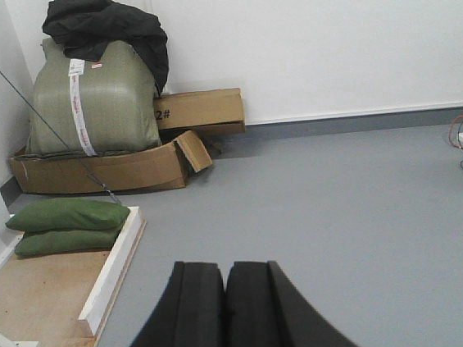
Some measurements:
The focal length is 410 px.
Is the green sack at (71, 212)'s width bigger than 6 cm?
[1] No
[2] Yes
2
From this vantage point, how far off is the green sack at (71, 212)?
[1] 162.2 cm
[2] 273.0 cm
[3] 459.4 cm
1
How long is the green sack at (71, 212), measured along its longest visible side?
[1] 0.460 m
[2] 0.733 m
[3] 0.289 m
1
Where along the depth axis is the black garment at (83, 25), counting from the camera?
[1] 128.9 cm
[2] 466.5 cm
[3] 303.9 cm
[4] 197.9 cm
4
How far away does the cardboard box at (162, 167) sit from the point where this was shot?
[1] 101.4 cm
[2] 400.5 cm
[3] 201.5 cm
3
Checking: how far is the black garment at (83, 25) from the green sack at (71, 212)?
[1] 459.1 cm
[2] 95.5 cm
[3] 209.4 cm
2
